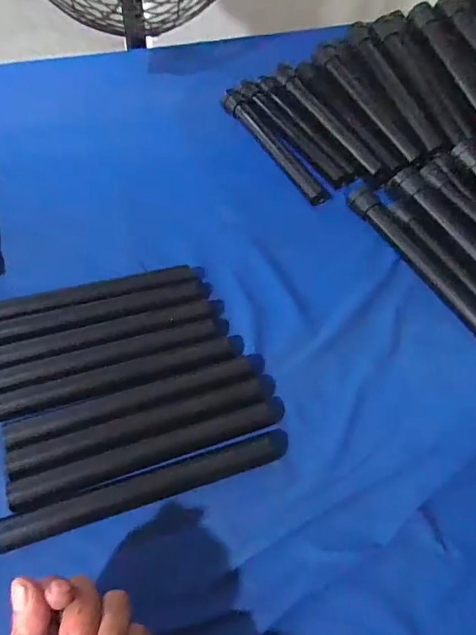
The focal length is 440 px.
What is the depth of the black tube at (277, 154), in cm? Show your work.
Edges: (225, 95), (323, 202)
Physical span: about 20.5 cm
Apparent span = sqrt((323 - 225)^2 + (202 - 95)^2) = 145 px
Distance = focal length * physical span / apparent span = 440 * 20.5 / 145 = 62.2 cm
